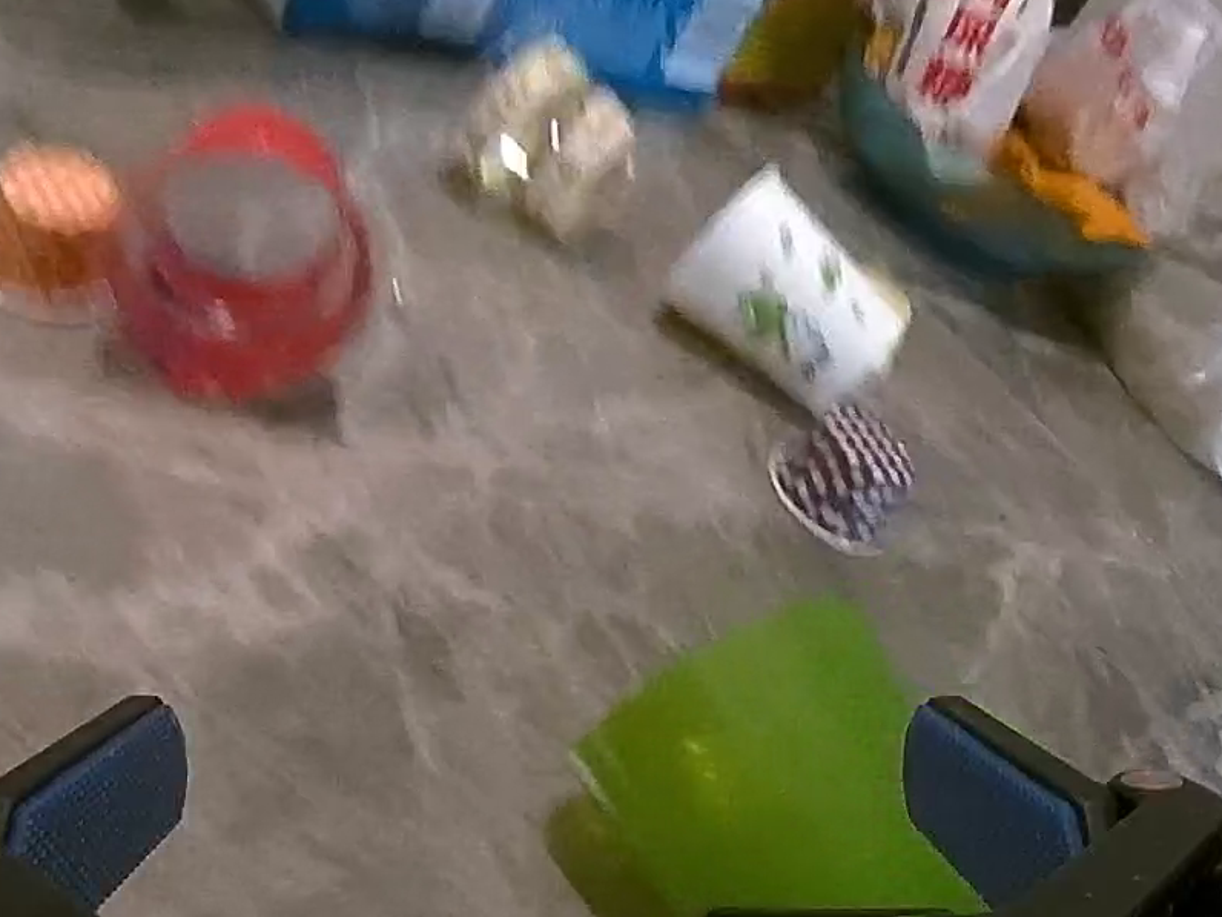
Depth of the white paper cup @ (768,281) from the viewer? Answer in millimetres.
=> approximately 414 millimetres
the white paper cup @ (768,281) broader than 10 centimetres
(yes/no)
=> no
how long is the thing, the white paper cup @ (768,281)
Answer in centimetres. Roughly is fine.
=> approximately 8 centimetres
